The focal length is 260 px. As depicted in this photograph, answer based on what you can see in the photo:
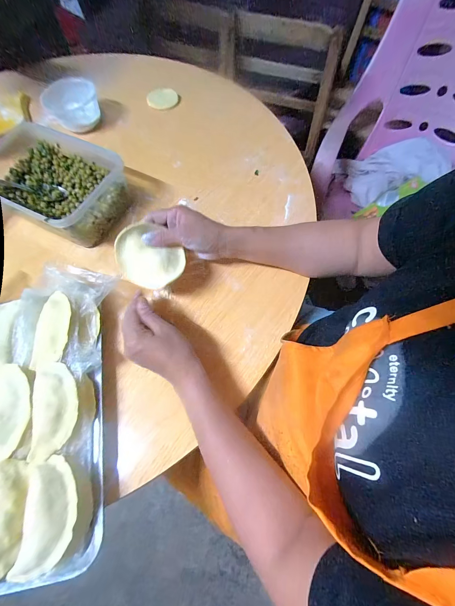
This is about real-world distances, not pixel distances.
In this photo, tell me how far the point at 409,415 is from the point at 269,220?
389 millimetres

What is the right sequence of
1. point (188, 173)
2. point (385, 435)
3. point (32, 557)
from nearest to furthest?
1. point (385, 435)
2. point (32, 557)
3. point (188, 173)

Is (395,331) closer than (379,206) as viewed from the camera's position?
Yes

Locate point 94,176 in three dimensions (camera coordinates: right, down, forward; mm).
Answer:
(-239, -228, 469)

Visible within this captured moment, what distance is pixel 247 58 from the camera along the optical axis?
801 millimetres

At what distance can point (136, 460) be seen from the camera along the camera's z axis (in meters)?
0.342

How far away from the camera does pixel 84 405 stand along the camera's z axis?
332 mm

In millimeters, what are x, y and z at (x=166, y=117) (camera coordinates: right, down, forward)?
(-138, -417, 586)

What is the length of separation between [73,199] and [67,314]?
0.249 metres

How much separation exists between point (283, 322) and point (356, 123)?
3.459 feet

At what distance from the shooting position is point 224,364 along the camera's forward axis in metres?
0.382

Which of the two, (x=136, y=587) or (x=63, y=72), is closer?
(x=63, y=72)

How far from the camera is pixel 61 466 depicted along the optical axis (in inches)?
11.73

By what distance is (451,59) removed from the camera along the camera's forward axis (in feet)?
2.789

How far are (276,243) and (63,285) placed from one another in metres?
0.326

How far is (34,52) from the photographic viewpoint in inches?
28.00

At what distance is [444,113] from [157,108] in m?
0.992

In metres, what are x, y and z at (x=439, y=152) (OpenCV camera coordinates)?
(0.744, -0.527, 0.913)

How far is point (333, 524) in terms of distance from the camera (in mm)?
166

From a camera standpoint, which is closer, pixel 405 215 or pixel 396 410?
pixel 396 410

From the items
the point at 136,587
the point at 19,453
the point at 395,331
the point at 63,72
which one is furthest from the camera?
the point at 136,587

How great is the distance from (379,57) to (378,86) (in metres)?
0.078

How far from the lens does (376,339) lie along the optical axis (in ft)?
0.705
